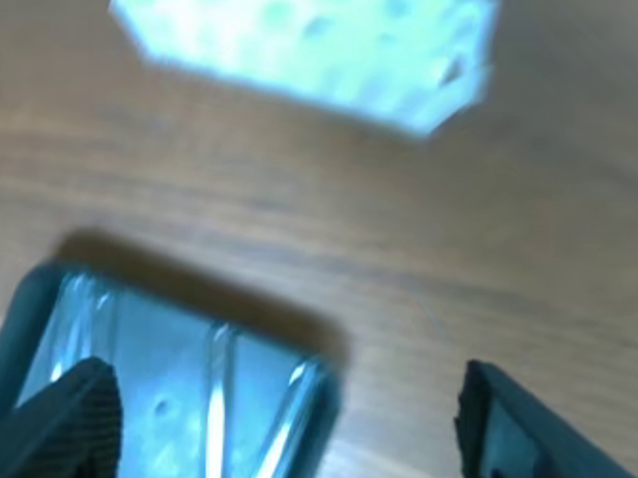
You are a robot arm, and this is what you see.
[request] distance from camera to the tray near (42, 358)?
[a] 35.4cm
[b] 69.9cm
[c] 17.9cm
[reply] a
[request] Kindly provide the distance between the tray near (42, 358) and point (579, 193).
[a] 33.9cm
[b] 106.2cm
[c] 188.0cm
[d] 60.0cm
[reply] a
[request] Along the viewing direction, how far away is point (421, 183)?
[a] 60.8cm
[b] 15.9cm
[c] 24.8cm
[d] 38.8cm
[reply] d
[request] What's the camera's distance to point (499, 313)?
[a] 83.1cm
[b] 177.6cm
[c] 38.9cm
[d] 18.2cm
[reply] c
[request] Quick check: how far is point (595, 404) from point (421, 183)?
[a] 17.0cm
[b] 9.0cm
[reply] a
